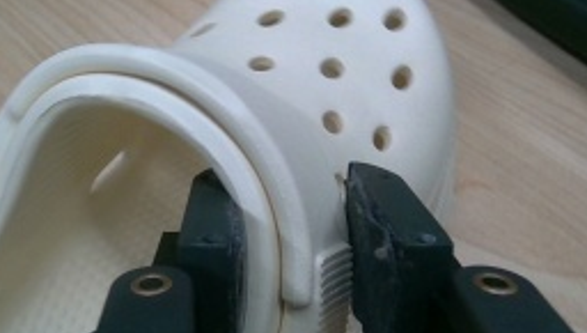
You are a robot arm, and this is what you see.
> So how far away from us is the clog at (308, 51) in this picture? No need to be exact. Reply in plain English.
13 centimetres or so.
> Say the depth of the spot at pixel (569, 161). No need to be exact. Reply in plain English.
Maybe 20 centimetres.
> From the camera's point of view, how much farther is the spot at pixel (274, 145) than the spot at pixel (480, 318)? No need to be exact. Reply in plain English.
Estimated 2 centimetres.
